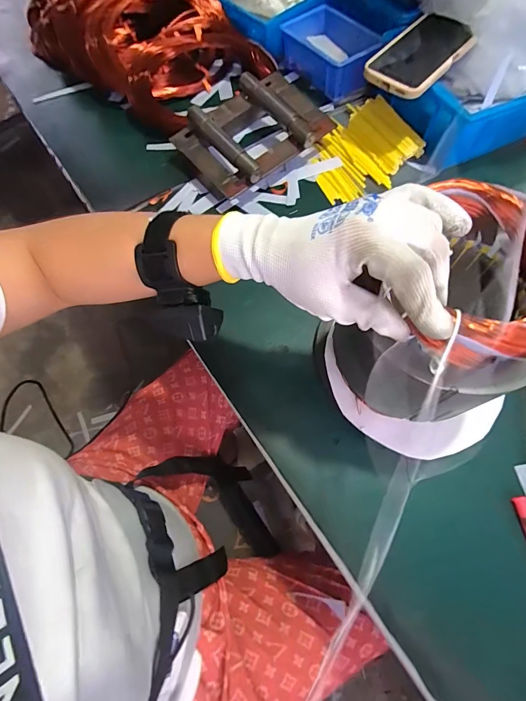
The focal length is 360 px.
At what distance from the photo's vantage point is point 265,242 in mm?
242

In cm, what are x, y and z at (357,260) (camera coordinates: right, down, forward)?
(5.4, -5.2, 20.4)

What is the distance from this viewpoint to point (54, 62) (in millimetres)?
641

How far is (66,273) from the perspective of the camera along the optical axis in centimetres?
30.0

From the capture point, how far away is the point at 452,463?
35.2 centimetres

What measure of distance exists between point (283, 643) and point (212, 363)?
370 mm

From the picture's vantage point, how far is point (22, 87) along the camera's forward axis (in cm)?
63.4

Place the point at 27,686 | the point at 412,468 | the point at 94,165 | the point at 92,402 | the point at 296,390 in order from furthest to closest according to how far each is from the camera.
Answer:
the point at 92,402
the point at 94,165
the point at 296,390
the point at 412,468
the point at 27,686

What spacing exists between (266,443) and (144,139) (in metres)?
0.48

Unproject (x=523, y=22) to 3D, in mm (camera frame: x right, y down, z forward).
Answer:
(289, -365, 396)

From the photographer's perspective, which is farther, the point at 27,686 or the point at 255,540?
the point at 255,540

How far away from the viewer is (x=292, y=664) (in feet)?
1.46

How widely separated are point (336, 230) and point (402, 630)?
0.35 metres

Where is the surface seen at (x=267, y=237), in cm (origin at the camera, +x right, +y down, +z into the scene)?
(0.3, -7.7, 24.2)

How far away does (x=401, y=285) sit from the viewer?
0.20 meters

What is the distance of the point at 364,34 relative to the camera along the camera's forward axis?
1.837 ft

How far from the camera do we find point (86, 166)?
22.39 inches

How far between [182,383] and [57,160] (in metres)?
0.41

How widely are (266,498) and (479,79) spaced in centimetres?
101.1

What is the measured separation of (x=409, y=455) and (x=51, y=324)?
1.41 meters

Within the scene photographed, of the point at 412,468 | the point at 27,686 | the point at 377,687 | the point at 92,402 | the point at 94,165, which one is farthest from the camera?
the point at 92,402

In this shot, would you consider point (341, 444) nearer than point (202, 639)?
Yes

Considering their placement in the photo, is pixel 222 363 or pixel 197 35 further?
pixel 197 35
